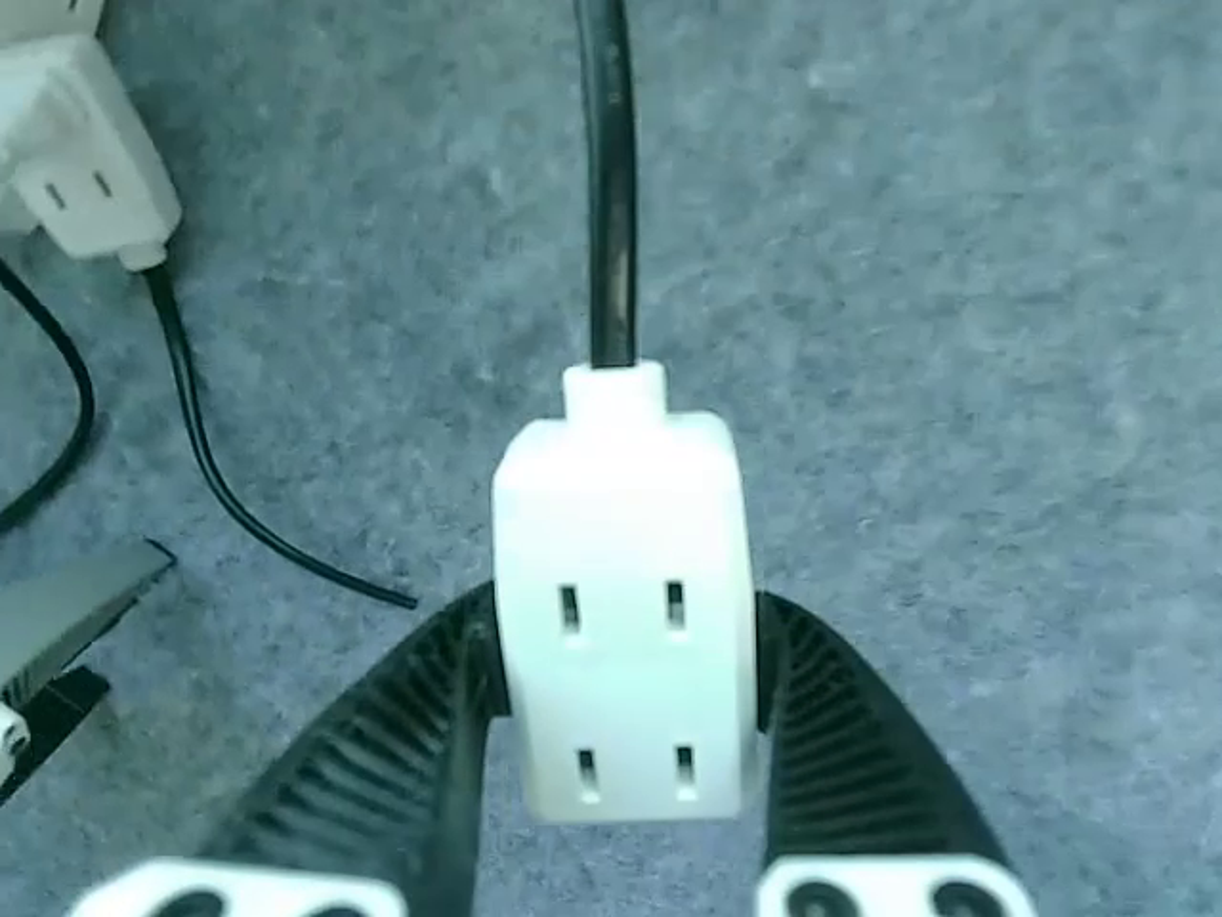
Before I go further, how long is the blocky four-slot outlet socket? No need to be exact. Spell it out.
Six centimetres
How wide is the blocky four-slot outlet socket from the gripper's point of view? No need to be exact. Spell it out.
Three centimetres
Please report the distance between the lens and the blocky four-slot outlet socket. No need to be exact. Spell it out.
Eleven centimetres
